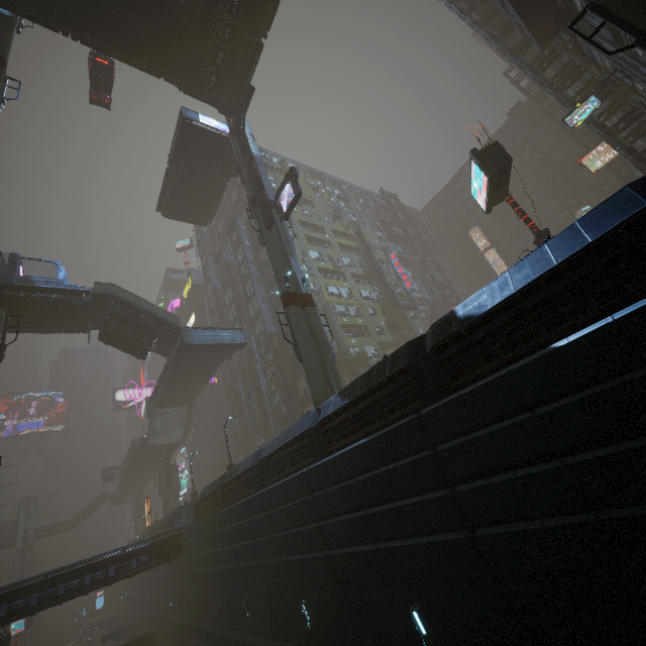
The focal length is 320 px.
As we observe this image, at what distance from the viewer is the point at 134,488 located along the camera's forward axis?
6294 centimetres

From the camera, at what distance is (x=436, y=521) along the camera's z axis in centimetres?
804

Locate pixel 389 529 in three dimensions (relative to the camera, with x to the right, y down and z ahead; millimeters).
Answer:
(1885, 5886, 9211)

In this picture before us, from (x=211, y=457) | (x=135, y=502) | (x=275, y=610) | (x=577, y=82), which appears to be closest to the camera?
(x=275, y=610)

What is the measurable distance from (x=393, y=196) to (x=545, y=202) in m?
27.5

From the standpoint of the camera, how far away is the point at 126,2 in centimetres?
2067

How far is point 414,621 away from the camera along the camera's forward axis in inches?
337

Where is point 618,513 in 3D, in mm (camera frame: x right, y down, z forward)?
(4967, 3201, 5434)

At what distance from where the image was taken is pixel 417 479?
8.52 metres

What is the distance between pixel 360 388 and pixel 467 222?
6733 cm

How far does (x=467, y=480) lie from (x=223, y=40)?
30457 millimetres

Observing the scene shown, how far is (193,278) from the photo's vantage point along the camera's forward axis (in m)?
63.6

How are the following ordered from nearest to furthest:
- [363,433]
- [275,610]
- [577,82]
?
[363,433], [275,610], [577,82]

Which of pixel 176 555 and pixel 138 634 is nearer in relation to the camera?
pixel 176 555

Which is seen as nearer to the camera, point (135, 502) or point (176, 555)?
point (176, 555)

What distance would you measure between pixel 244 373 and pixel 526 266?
1470 inches

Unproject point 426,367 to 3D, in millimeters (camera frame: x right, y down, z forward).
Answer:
(2855, 1240, 8914)

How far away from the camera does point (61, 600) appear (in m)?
20.5

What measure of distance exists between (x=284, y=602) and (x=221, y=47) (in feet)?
111

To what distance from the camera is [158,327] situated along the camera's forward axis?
27766mm

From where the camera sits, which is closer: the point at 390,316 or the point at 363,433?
the point at 363,433

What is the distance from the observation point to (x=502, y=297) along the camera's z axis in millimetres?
7543

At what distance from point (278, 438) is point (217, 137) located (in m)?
26.7
